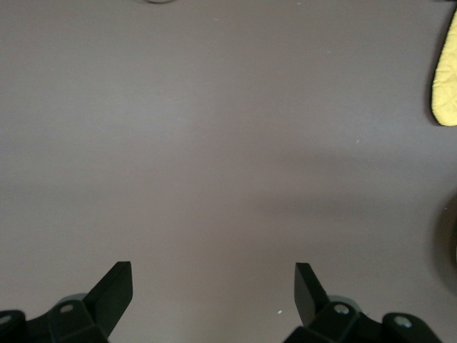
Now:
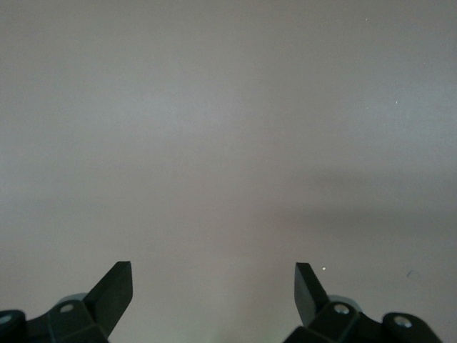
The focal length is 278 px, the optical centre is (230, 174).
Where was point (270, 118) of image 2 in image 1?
[224, 153]
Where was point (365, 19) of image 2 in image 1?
[327, 52]
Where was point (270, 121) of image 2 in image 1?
[224, 157]
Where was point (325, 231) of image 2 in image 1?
[282, 274]
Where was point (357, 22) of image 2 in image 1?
[318, 54]
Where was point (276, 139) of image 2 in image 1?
[230, 177]
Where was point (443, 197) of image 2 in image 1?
[401, 240]
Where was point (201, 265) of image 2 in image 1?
[148, 310]
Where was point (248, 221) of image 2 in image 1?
[200, 263]
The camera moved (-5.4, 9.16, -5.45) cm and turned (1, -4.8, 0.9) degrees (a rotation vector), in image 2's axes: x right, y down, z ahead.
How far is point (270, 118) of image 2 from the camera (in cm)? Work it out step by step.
In image 1: (224, 153)
Lens distortion: small
Corrected for the turn = (224, 153) rotated by (-1, 4.8, -0.9) degrees = (247, 158)
Shift in y = 158 − 118 = 40 px
Pixels from centre = 158 − 174 = -16 px
Depth = (focal length × move down − pixels from centre × move ahead) / shift = (278 × 9.16 − (-16) × (-5.45)) / 40 = (2546.48 − 87.2) / 40 = 2459.28 / 40 = 61.5 cm
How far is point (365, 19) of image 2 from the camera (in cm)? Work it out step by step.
In image 1: (327, 52)
Lens distortion: small
Corrected for the turn = (327, 52) rotated by (-1, 4.8, -0.9) degrees = (351, 52)
Shift in y = 52 − 19 = 33 px
Pixels from centre = 52 − 174 = -122 px
Depth = (focal length × move down − pixels from centre × move ahead) / shift = (278 × 9.16 − (-122) × (-5.45)) / 33 = (2546.48 − 664.9) / 33 = 1881.58 / 33 = 57.0 cm
